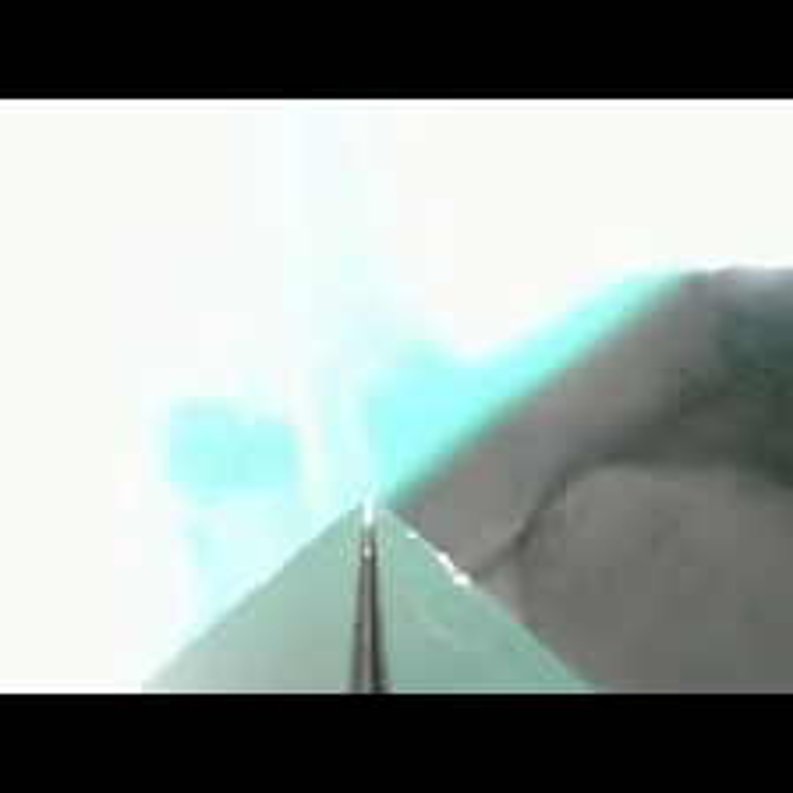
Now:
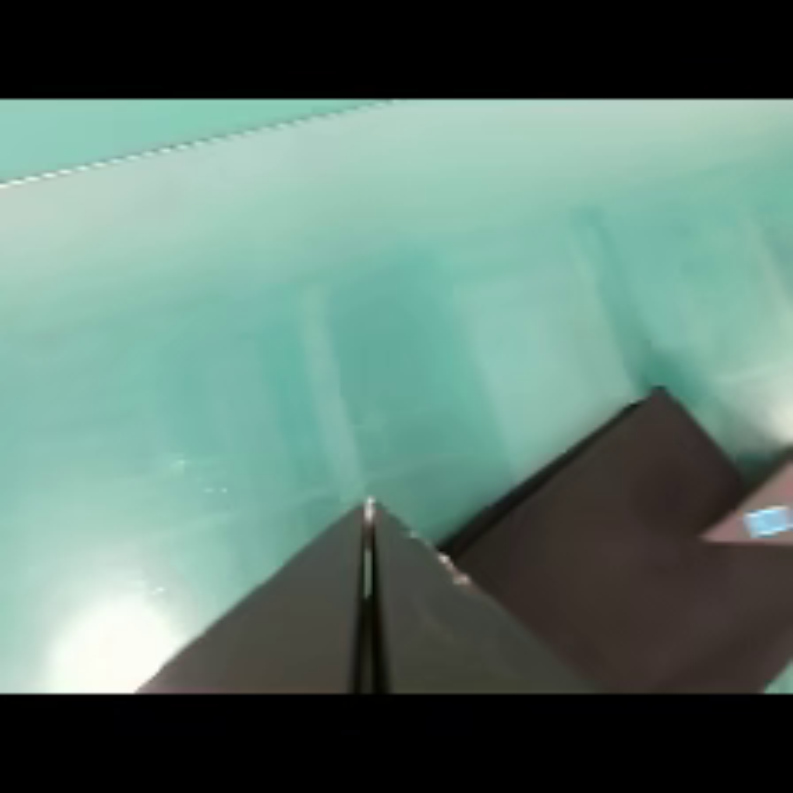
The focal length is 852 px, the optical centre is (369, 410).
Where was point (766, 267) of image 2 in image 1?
out of view
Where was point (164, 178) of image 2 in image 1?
out of view
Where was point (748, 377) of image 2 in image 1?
out of view
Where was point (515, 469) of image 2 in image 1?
[539, 349]
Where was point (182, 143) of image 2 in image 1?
out of view
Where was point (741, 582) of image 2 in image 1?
out of view
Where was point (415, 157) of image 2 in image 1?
out of view
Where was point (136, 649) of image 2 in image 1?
out of view
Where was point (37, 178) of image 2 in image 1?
out of view
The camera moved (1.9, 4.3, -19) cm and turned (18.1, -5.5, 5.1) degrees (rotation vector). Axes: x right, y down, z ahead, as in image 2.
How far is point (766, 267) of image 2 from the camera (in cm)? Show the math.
Same point in image 1: out of view, so can't triangulate
Depth ≈ 61.8 cm
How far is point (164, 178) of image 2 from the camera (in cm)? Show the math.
Same point in image 1: out of view, so can't triangulate
Depth ≈ 60.0 cm
